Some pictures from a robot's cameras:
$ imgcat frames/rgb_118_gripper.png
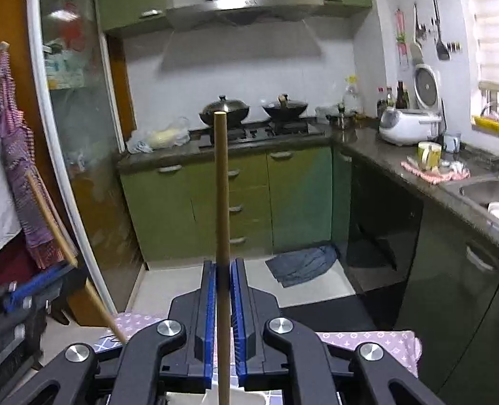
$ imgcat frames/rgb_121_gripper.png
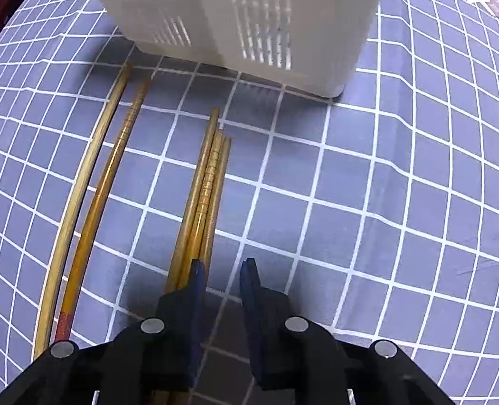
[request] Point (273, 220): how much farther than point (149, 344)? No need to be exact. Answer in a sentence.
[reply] I'd say 7 cm.
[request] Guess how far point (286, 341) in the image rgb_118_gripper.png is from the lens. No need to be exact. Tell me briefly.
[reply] 7 cm.
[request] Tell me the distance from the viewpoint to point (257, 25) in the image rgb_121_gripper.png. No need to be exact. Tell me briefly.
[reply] 11 cm from the camera.
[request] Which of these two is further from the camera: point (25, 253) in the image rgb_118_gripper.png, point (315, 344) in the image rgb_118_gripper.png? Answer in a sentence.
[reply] Point (25, 253) in the image rgb_118_gripper.png is deeper.
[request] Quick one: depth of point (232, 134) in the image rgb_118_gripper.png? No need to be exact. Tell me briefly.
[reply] Somewhere near 180 cm.
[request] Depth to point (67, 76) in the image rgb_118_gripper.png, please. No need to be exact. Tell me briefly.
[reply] Approximately 111 cm.
